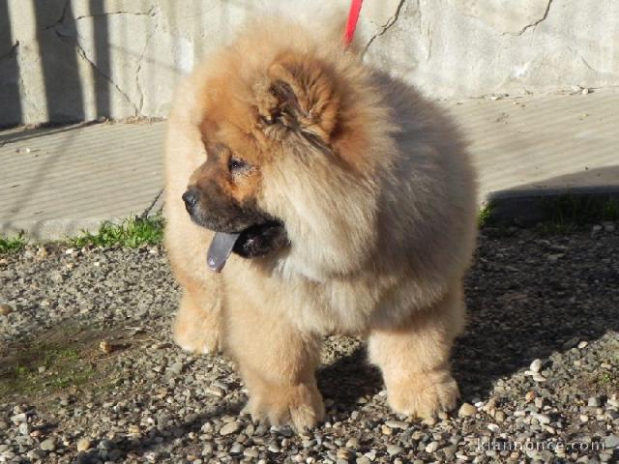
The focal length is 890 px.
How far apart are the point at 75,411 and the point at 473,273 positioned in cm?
188

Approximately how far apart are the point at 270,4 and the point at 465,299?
4.76 feet

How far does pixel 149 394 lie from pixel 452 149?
136 centimetres

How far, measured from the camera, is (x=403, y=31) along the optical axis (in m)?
6.47

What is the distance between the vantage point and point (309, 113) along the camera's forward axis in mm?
2453

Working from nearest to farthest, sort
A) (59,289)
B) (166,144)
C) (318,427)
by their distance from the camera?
1. (318,427)
2. (166,144)
3. (59,289)

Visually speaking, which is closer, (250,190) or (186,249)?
(250,190)

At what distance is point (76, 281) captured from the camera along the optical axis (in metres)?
4.21

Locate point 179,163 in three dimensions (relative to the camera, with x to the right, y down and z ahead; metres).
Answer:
(-0.47, -0.24, 3.21)

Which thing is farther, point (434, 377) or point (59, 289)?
point (59, 289)

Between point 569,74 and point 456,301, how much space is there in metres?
3.96

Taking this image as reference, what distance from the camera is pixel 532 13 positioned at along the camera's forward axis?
6316mm

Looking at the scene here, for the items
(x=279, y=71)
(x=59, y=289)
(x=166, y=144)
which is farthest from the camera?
(x=59, y=289)

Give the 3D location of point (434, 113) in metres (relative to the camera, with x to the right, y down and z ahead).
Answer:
(0.39, -0.37, 2.80)

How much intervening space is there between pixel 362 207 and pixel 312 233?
162 mm

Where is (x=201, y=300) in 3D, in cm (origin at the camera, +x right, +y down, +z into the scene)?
(-42, 26, 348)

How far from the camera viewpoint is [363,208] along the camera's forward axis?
2.44 meters

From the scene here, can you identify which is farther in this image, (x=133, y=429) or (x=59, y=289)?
(x=59, y=289)

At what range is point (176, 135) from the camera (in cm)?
326

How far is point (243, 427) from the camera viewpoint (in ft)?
9.48

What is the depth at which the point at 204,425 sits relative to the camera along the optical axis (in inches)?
115

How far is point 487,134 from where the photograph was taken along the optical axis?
5707 mm

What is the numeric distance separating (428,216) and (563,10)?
13.9ft
